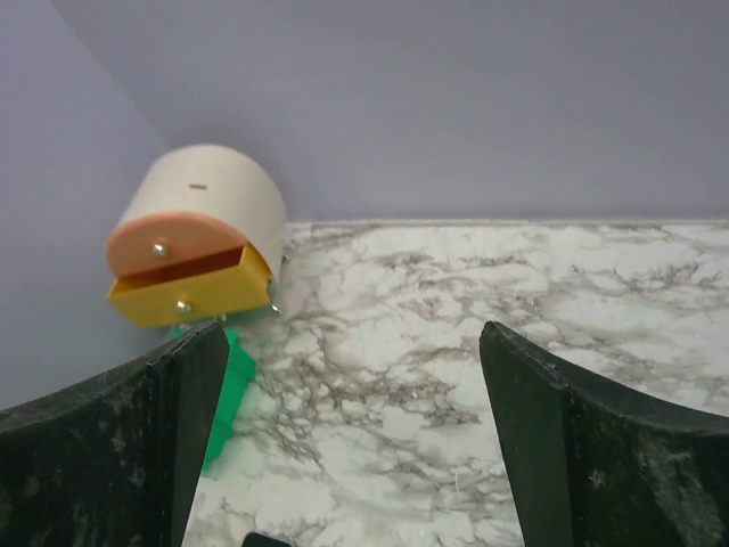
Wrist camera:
**How far into the scene is pixel x=314, y=89, counting from the camera, in cm? Use a full sentence.**
From the viewpoint of this photo, pixel x=314, y=89 is 64.4 centimetres away.

**pixel x=185, y=97 vs pixel x=220, y=303, which is further away
Use a full sentence.**
Between pixel x=185, y=97 and pixel x=220, y=303, the one lying at greater depth is pixel x=185, y=97.

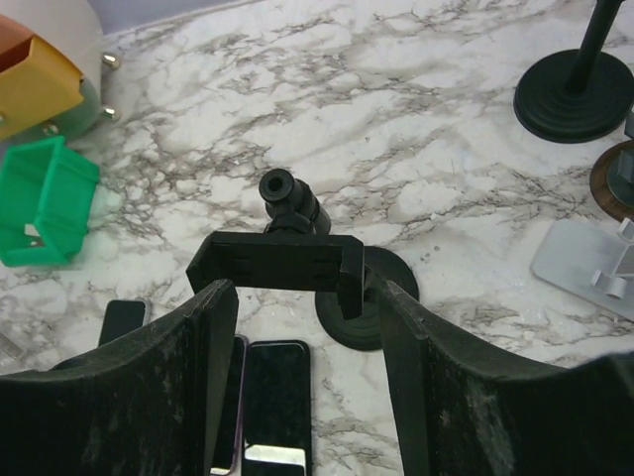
**How far into the scene is pixel x=459, y=134, counting from the camera, in cm? Use a full sentence.**
From the viewpoint of this photo, pixel x=459, y=134 is 45.2 centimetres away.

**pixel x=231, y=109 vs pixel x=207, y=452, which is further away
Use a full sentence.**
Between pixel x=231, y=109 and pixel x=207, y=452, the one lying at greater depth is pixel x=231, y=109.

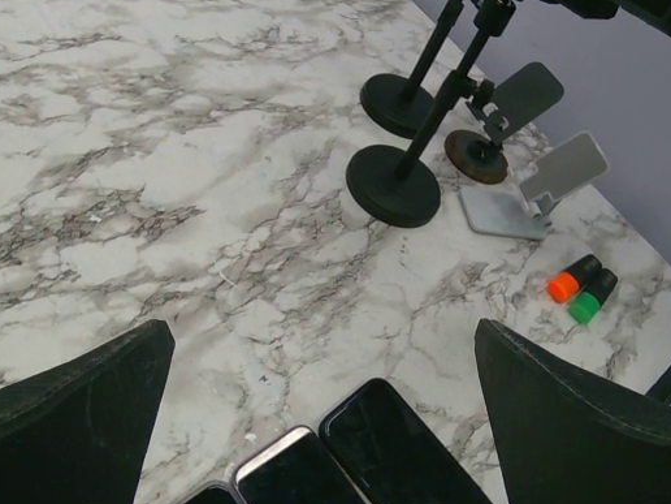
**How far into the scene is pixel x=11, y=17, counting from the camera, in cm? Use a full sentence.**
From the viewpoint of this photo, pixel x=11, y=17 is 53.6 centimetres away.

**pixel x=323, y=443 vs pixel x=275, y=0, which is further away
Use a full sentence.**
Between pixel x=323, y=443 and pixel x=275, y=0, the one lying at greater depth is pixel x=275, y=0.

